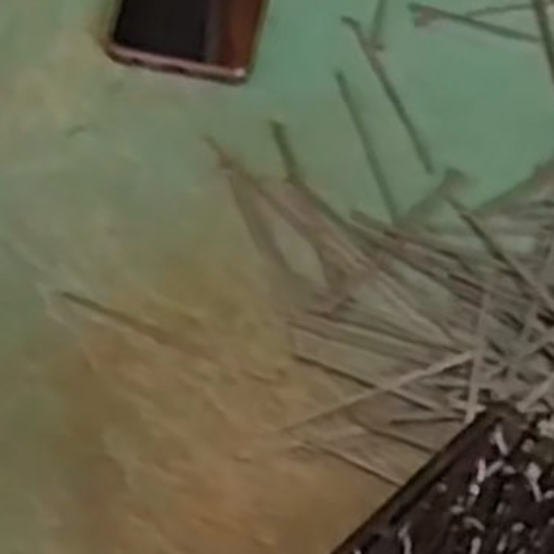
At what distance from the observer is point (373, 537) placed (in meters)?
0.385

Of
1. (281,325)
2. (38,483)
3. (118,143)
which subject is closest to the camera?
(38,483)

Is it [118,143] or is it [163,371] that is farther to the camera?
[118,143]

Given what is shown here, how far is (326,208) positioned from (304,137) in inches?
1.76

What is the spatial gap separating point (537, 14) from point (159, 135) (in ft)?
0.725

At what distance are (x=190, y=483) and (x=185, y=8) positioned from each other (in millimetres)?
270

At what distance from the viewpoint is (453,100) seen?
61.6 centimetres

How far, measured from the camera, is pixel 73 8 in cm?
62.0

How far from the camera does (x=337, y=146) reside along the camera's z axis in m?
0.593

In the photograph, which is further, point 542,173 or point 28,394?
point 542,173

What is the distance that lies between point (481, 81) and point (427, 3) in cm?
5.8

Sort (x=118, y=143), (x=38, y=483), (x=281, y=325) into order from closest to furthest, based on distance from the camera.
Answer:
(x=38, y=483), (x=281, y=325), (x=118, y=143)

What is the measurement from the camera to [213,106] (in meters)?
0.601

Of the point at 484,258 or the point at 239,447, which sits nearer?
the point at 239,447

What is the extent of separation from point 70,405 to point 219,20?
23.7cm

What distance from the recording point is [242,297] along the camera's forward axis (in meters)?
0.534

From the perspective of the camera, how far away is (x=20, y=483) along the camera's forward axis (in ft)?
1.553

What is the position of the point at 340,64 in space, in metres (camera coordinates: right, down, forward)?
(0.033, -0.110, 0.625)

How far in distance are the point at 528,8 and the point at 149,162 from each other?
23.1cm

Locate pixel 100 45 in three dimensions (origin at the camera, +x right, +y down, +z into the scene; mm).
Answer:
(-91, -118, 610)

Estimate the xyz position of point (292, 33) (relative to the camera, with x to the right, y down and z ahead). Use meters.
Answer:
(0.008, -0.128, 0.632)

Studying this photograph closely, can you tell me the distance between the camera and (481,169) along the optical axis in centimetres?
59.1

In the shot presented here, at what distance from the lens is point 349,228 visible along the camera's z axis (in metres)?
0.563
